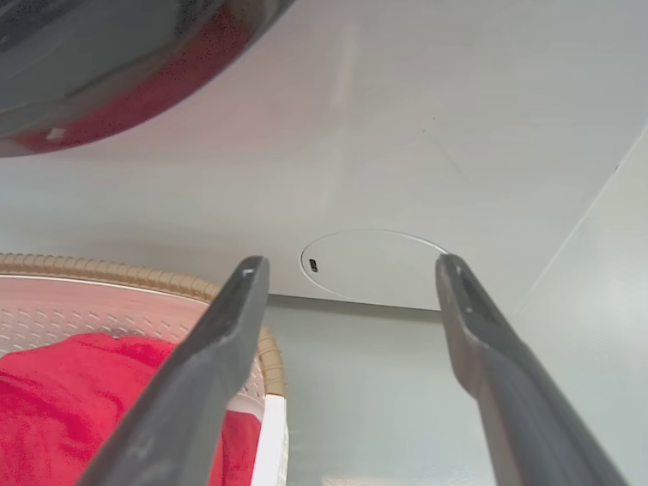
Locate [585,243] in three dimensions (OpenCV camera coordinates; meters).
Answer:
(0.258, 0.000, 0.393)

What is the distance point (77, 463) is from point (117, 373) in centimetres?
5.1

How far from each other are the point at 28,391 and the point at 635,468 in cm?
40.0

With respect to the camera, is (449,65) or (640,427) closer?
(449,65)

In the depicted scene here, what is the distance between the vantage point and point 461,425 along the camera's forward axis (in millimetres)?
313

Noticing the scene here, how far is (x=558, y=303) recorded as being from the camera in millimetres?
360

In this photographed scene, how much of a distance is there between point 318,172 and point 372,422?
204 millimetres

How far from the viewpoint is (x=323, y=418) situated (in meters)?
0.332

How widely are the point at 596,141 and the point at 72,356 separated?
31.5 centimetres

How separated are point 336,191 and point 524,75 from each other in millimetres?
115

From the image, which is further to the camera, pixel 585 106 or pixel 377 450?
pixel 377 450

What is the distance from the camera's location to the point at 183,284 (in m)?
0.263

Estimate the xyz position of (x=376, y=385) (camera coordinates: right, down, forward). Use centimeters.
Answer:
(4.3, 11.7, 34.2)

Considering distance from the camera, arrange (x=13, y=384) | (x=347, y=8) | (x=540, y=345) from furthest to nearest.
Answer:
1. (x=540, y=345)
2. (x=13, y=384)
3. (x=347, y=8)

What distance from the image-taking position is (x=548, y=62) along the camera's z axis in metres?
0.170

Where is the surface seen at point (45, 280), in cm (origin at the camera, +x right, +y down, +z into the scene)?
(-17.6, 2.4, 28.2)

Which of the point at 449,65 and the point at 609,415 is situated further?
the point at 609,415

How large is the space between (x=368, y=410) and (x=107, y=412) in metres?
0.184

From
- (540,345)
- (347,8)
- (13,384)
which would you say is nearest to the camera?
(347,8)

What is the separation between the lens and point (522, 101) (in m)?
0.187

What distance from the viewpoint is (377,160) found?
0.737 feet

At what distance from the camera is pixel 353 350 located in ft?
1.189

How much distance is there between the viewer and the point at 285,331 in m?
0.381
